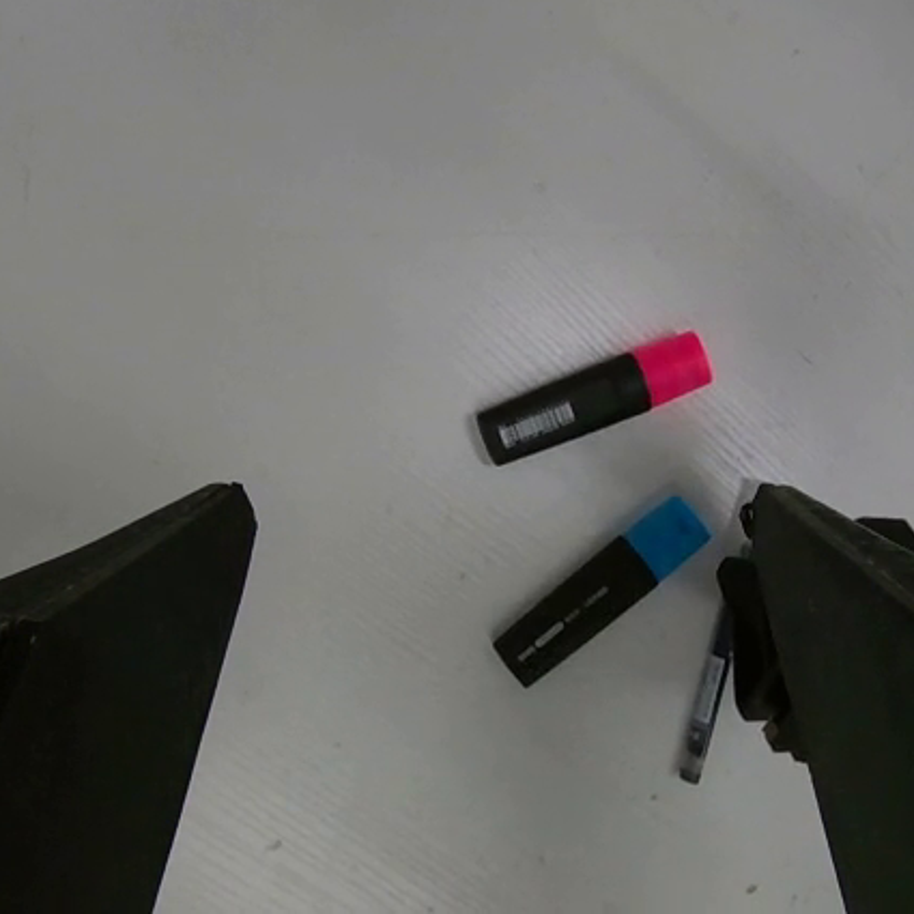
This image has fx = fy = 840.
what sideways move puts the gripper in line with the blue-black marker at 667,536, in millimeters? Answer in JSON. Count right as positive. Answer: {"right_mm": 64}
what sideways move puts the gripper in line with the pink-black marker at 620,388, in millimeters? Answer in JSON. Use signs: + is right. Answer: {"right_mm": 43}
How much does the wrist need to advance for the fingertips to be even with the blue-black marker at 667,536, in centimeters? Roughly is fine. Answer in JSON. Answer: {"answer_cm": 11}
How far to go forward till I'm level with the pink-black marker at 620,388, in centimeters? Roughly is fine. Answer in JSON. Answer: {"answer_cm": 15}
